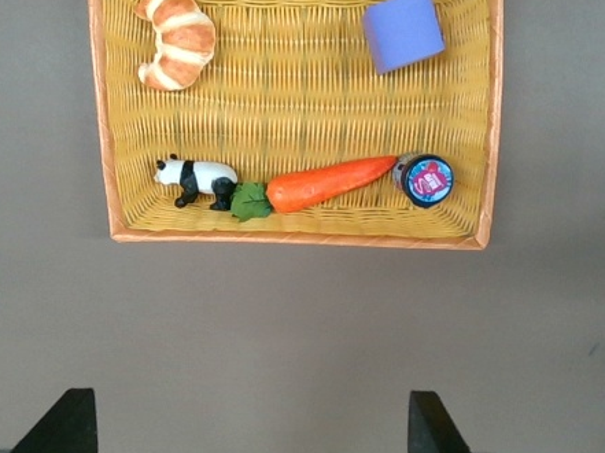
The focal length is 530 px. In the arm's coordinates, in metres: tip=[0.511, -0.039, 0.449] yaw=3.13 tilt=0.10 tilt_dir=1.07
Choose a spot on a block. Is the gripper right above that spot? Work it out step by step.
Block: pixel (401, 26)
Going straight down, the gripper lands at: (293, 211)
Error right in the image ≈ 0.105 m
Error up in the image ≈ 0.182 m
Image right, in the arm's axes = (cos(yaw), sin(yaw)) = (cos(3.13), sin(3.13)) = (-1.000, 0.012)
Image up, in the arm's axes = (-sin(yaw), cos(yaw)) = (-0.012, -1.000)
Move = error right × image right + error up × image up = 0.105 × (-1.000, 0.012) + 0.182 × (-0.012, -1.000) = (-0.107, -0.181) m
Goal = tip + move = (0.511, -0.039) + (-0.107, -0.181) = (0.404, -0.220) m
Length of the move = √((-0.107)² + (-0.181)²) = 0.210 m
Lined up (within 0.02 m)? 0.210 ≥ 0.02, so no
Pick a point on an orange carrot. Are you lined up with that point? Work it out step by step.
Orange carrot: pixel (295, 191)
Going straight down, the gripper lands at: (293, 211)
Error right in the image ≈ 0.002 m
Error up in the image ≈ 0.022 m
Image right, in the arm's axes = (cos(yaw), sin(yaw)) = (cos(3.13), sin(3.13)) = (-1.000, 0.012)
Image up, in the arm's axes = (-sin(yaw), cos(yaw)) = (-0.012, -1.000)
Move = error right × image right + error up × image up = 0.002 × (-1.000, 0.012) + 0.022 × (-0.012, -1.000) = (-0.002, -0.022) m
Goal = tip + move = (0.511, -0.039) + (-0.002, -0.022) = (0.509, -0.061) m
Length of the move = √((-0.002)² + (-0.022)²) = 0.022 m
Lined up (within 0.02 m)? 0.022 ≥ 0.02, so no
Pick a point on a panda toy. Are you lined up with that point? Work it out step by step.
Panda toy: pixel (203, 177)
Going straight down, the gripper lands at: (293, 211)
Error right in the image ≈ -0.096 m
Error up in the image ≈ 0.038 m
Image right, in the arm's axes = (cos(yaw), sin(yaw)) = (cos(3.13), sin(3.13)) = (-1.000, 0.012)
Image up, in the arm's axes = (-sin(yaw), cos(yaw)) = (-0.012, -1.000)
Move = error right × image right + error up × image up = -0.096 × (-1.000, 0.012) + 0.038 × (-0.012, -1.000) = (0.096, -0.039) m
Goal = tip + move = (0.511, -0.039) + (0.096, -0.039) = (0.607, -0.078) m
Length of the move = √(0.096² + (-0.039)²) = 0.104 m
Lined up (within 0.02 m)? 0.104 ≥ 0.02, so no
